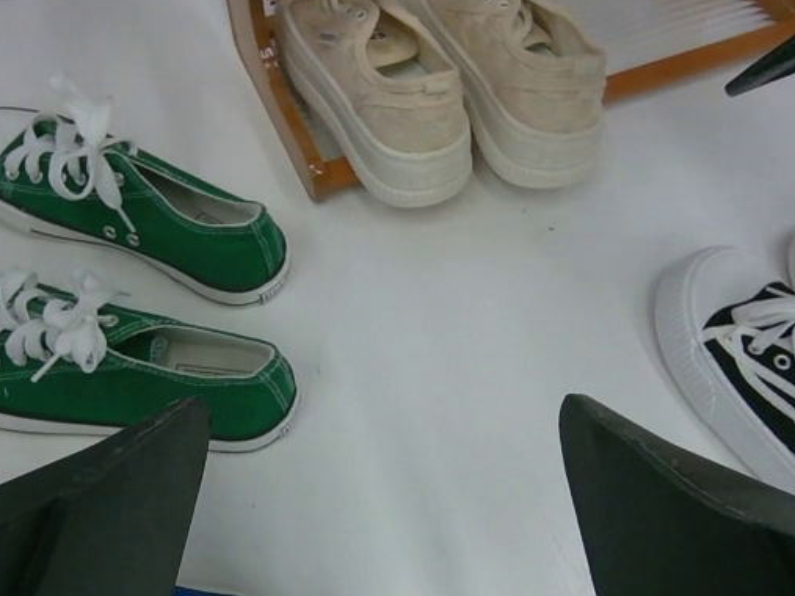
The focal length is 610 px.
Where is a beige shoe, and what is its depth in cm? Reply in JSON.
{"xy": [364, 65], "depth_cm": 37.9}
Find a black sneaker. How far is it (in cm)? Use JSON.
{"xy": [769, 363], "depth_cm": 35.5}
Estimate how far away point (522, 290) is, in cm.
42.9
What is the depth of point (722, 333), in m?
0.373
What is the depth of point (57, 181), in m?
0.329
